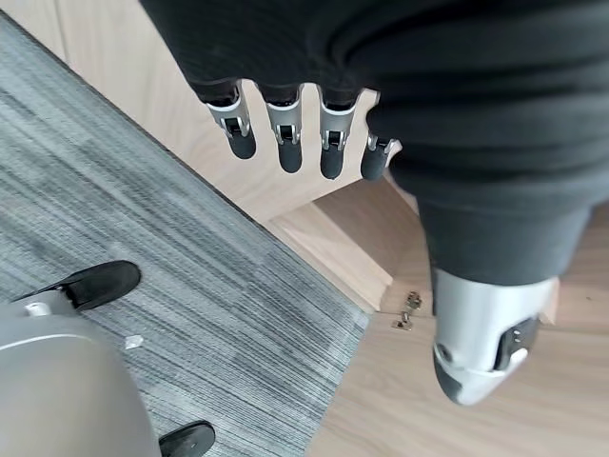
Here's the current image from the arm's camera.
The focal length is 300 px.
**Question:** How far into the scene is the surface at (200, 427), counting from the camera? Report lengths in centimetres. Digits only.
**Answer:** 58.6

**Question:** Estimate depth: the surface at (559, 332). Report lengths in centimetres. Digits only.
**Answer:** 47.3

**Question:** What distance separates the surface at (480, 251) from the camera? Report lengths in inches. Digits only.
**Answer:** 2.4

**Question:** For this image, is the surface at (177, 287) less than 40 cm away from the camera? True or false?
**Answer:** false

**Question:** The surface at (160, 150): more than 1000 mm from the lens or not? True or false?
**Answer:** false

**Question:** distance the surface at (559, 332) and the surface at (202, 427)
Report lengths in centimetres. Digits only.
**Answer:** 65.7

